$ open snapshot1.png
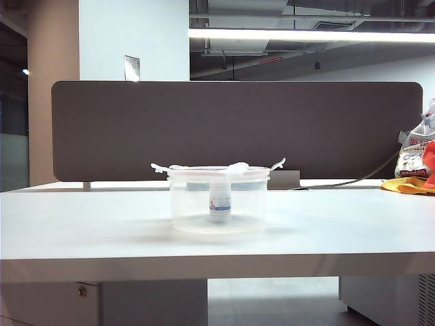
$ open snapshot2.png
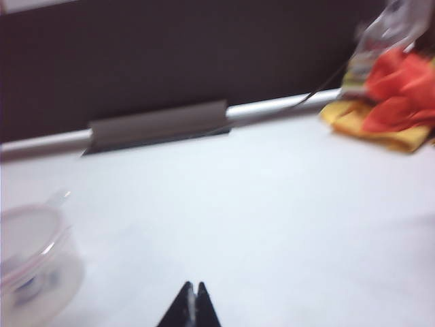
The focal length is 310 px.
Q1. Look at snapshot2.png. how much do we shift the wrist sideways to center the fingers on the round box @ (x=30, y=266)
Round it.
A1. 19 cm to the left.

